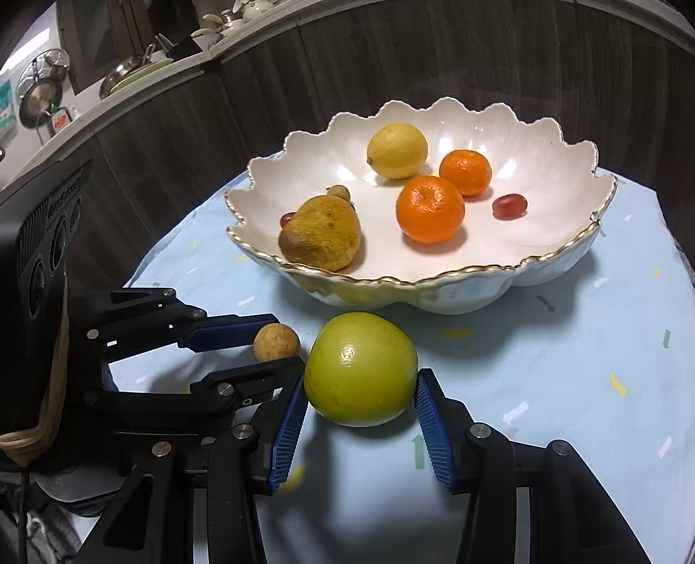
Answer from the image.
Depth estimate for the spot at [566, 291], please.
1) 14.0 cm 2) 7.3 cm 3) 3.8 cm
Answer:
1)
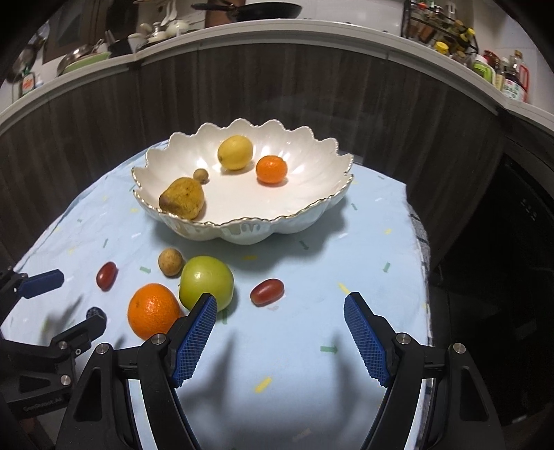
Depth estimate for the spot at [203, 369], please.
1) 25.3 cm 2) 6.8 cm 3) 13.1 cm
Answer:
3)
